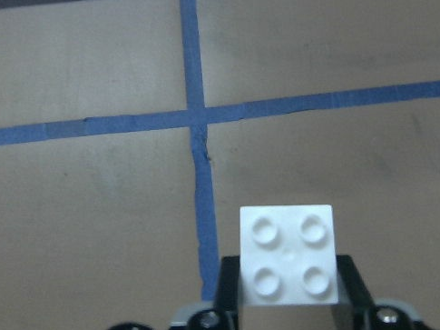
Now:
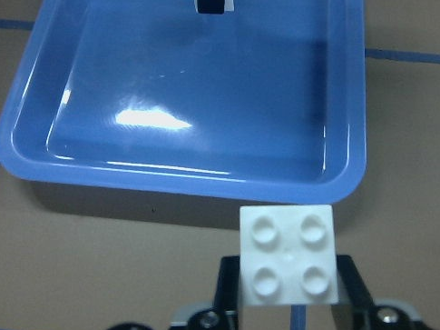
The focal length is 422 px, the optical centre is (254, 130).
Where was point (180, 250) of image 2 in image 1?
[50, 29]
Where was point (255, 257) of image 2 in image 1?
moved
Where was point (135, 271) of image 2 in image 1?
[1, 59]
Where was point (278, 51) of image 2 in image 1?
out of view
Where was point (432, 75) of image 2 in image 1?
out of view
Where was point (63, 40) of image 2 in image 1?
out of view
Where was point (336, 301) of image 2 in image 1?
on the gripper
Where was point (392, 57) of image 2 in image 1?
out of view
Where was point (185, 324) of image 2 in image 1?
on the gripper
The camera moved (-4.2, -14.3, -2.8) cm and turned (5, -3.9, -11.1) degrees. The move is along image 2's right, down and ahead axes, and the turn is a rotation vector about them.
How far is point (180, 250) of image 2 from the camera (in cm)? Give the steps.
Match in image 1: (50, 29)
Lens distortion: small
With the camera's turn undone = (50, 29) rotated by (-5, 3.9, 11.1) degrees = (106, 37)
Parallax in y = 37 - 250 = -213 px
Pixels from centre = 37 - 130 = -93 px
Depth = (focal length * move down - pixels from centre * move ahead) / parallax = (422 * (-14.3) - (-93) * (-2.8)) / (-213) = (-6034.6 - 260.4) / (-213) = -6295 / (-213) = 29.6 cm
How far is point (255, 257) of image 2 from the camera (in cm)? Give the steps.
Match in image 1: it moved, so can't triangulate
Depth ≈ 13.9 cm
